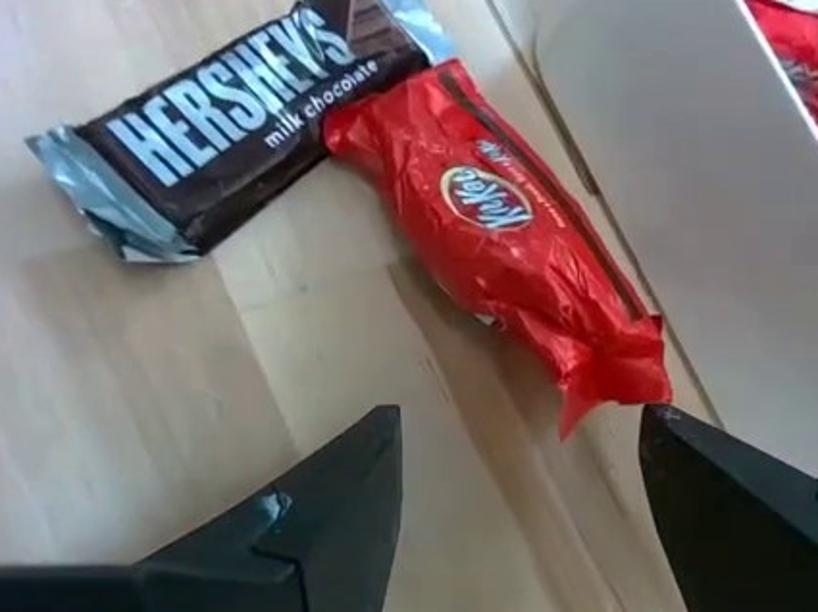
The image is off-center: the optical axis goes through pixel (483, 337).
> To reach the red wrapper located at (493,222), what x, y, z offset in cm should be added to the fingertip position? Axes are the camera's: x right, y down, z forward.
-0.8, -3.8, 0.4
